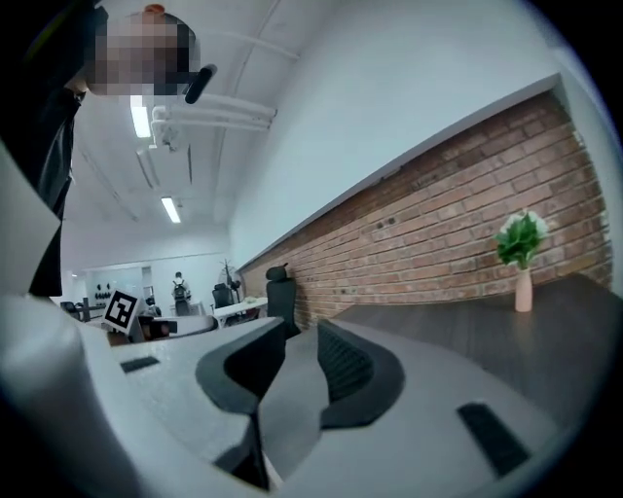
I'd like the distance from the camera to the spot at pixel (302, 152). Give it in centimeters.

105 cm

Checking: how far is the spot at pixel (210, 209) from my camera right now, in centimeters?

366 cm

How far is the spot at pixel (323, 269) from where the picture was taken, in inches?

47 in

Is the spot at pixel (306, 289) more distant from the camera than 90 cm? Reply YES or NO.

YES

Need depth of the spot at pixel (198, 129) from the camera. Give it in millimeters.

1513 mm

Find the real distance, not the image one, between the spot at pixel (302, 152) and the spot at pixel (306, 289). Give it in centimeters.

124 cm

